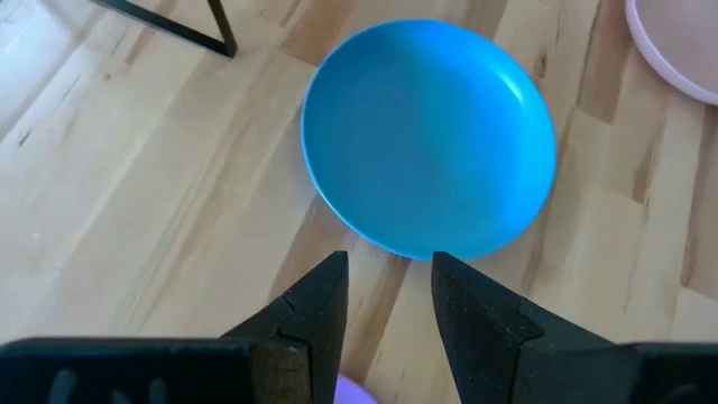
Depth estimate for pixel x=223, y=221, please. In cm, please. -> 26.9 cm from the camera.
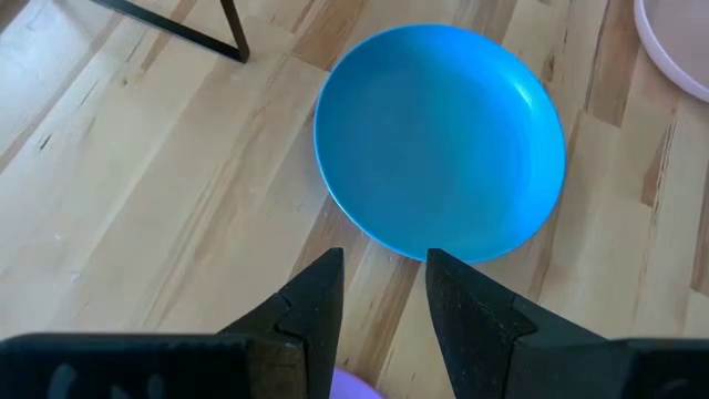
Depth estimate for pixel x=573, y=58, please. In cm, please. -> 34.8 cm from the camera.
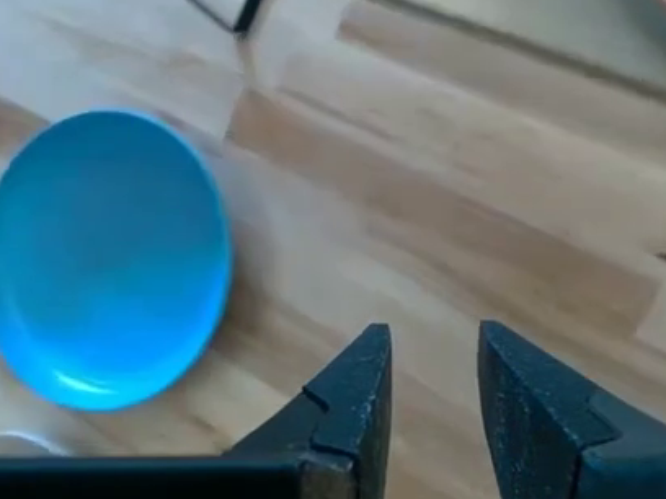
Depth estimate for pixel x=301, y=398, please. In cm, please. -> 7.1 cm from the camera.
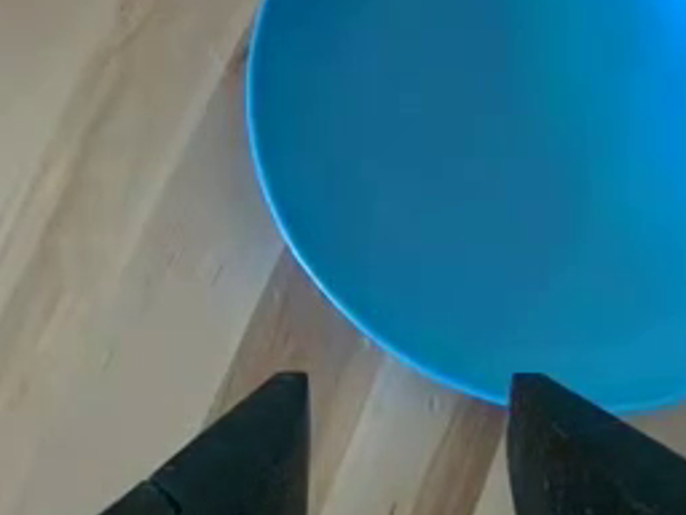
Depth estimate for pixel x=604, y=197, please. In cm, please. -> 29.6 cm from the camera.
